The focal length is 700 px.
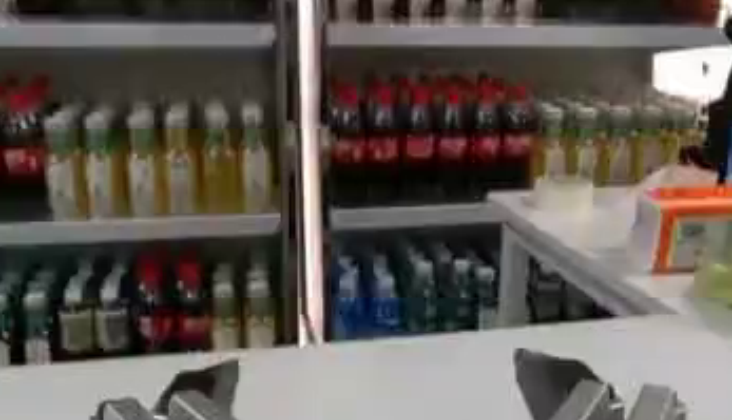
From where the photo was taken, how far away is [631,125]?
4.907 ft

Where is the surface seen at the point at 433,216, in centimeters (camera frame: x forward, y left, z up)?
(140.8, -13.5, -1.3)

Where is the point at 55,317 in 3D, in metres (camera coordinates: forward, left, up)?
(1.365, 0.611, -0.212)

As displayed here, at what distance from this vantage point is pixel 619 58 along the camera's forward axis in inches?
71.46

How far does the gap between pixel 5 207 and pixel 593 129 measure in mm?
1184

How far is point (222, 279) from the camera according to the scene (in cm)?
143.6

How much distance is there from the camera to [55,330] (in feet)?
4.476

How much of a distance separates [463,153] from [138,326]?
0.738 m

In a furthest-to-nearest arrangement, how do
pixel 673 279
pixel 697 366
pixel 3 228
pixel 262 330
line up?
pixel 262 330 → pixel 3 228 → pixel 673 279 → pixel 697 366

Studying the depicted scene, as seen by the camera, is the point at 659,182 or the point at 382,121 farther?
the point at 382,121

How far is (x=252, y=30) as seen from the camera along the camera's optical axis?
130.5 cm

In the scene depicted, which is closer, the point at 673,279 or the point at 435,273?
the point at 673,279

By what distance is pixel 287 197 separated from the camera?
1.273 m

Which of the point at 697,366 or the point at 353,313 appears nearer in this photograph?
the point at 697,366

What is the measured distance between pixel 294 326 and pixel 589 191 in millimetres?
601

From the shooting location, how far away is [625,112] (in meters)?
1.493

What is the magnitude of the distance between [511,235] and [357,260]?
1.457 ft

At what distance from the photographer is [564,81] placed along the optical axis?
179.1cm

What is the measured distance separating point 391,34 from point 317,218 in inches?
15.11

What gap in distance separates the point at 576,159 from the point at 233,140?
0.713 meters

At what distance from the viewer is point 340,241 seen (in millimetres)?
1600

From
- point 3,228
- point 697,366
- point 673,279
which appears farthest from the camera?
point 3,228

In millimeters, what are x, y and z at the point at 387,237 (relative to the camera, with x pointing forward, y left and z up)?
(1625, -48, -64)
